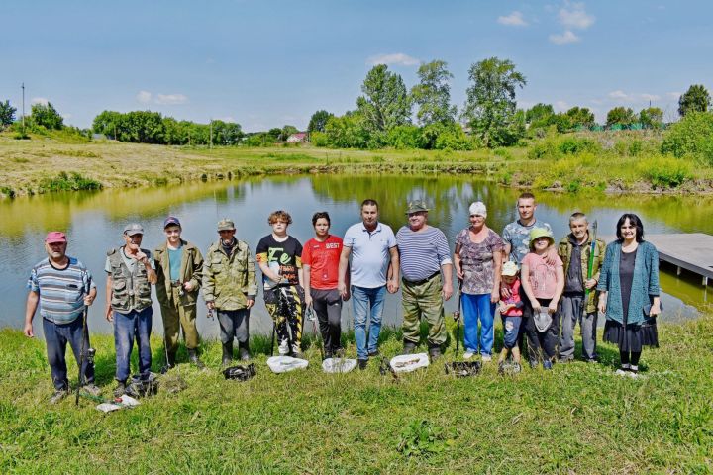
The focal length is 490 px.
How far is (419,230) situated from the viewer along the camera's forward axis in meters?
5.59

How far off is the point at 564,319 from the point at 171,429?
4111 mm

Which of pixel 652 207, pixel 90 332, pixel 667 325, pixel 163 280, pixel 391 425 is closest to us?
pixel 391 425

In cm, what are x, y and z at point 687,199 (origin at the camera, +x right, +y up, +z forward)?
(1760, 203, 2578)

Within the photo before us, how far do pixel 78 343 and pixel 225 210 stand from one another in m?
19.7

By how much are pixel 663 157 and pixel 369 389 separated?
34.0 m

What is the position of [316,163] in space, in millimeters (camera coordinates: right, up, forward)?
(-4424, 8137, 53531)

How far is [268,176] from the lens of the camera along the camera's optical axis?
4609cm

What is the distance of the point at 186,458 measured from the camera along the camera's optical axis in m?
3.57

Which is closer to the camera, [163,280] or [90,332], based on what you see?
[163,280]

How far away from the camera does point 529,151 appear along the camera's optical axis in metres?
45.7

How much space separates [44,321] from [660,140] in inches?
1740

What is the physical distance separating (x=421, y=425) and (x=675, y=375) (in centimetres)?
264

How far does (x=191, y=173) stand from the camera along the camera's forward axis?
141 ft

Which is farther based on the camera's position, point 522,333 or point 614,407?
point 522,333

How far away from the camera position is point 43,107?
2830 inches

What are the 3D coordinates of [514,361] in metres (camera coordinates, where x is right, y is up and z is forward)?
(1.74, -1.37, 5.35)

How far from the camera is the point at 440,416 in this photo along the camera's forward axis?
4.09m

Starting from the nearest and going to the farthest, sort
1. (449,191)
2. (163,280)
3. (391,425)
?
(391,425)
(163,280)
(449,191)

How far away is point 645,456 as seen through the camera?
3.45 m

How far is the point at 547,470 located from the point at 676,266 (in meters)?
10.9

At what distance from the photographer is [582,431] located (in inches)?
149
